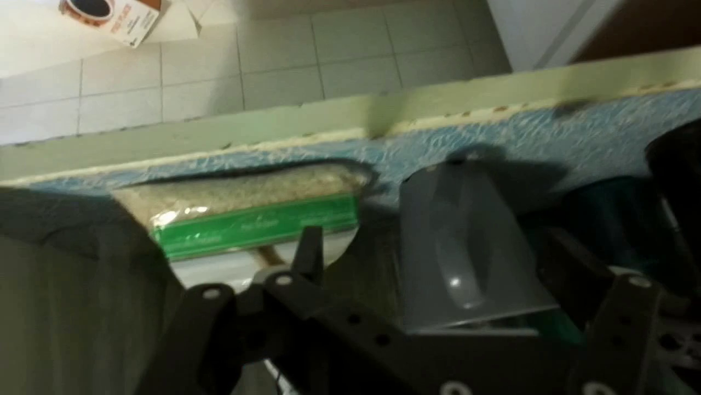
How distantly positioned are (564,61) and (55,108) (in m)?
0.642

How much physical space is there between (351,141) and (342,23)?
0.455 m

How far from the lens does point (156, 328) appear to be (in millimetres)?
284

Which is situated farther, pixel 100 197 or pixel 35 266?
pixel 35 266

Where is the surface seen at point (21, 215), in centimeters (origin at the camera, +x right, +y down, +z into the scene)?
(-19.0, 1.0, 23.1)

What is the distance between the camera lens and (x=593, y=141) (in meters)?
0.271

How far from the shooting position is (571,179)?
13.74 inches

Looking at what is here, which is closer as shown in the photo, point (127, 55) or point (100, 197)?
point (100, 197)

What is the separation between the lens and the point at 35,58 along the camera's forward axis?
0.570 m

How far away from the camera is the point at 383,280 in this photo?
1.282 feet

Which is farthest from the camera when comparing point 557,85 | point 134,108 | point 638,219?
point 134,108

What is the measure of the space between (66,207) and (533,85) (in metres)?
0.267

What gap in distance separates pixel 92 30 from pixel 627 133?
0.635 meters

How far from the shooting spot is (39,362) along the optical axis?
0.253m

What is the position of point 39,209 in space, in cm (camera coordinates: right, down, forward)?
(-17.7, 0.6, 22.7)

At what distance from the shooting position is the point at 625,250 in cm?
35.1

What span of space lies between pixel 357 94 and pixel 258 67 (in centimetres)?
14.9

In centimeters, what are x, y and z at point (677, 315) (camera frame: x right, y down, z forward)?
(8.9, 3.2, 11.0)

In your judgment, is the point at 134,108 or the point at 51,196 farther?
the point at 134,108

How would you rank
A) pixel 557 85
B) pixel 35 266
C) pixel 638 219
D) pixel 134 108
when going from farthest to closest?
pixel 134 108 → pixel 638 219 → pixel 35 266 → pixel 557 85

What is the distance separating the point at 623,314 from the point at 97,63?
0.685m

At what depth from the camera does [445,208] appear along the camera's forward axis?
9.66 inches

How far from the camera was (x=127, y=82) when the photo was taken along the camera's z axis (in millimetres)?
569
